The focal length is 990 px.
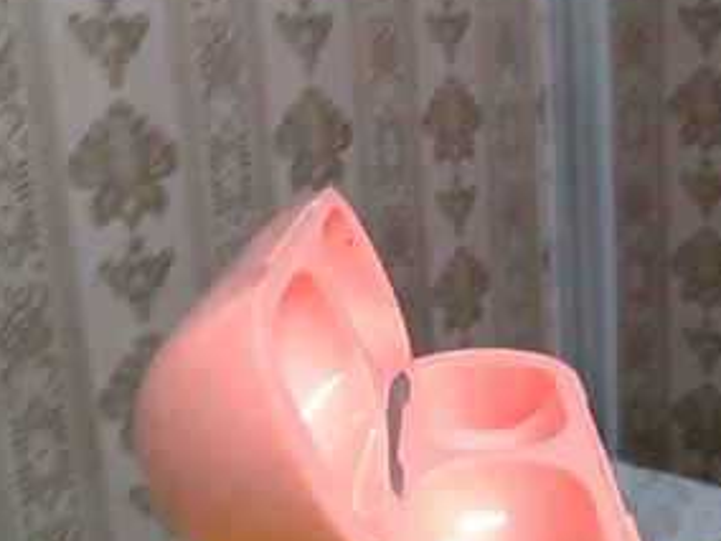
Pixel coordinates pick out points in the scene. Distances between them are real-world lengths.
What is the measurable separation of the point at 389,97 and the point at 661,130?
25.0 cm

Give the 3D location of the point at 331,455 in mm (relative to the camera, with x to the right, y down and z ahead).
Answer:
(-2, 13, 73)

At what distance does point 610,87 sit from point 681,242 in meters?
0.148

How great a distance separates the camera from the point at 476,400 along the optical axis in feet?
0.356

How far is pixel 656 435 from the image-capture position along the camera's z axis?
0.877 metres

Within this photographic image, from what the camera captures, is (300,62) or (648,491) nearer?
(300,62)

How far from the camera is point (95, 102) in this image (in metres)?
0.562

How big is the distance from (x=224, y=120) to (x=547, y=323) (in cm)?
38.8

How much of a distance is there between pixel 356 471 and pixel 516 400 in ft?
0.123

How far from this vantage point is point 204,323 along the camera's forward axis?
6.9 cm

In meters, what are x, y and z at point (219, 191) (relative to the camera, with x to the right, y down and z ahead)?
(-0.085, -0.049, 0.623)

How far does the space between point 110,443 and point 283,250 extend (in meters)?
0.533

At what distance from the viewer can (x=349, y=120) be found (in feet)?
2.267

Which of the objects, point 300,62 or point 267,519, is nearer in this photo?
point 267,519

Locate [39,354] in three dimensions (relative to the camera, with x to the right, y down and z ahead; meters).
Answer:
(-0.170, 0.045, 0.556)

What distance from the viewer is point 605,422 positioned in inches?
35.27

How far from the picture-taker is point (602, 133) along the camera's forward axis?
2.765ft

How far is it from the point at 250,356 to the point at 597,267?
831 mm

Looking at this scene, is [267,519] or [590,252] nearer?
[267,519]

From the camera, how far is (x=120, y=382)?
591 mm

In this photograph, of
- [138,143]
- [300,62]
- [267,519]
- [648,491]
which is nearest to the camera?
[267,519]

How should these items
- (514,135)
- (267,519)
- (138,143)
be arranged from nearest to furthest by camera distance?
(267,519)
(138,143)
(514,135)

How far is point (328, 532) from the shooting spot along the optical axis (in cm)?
6.7
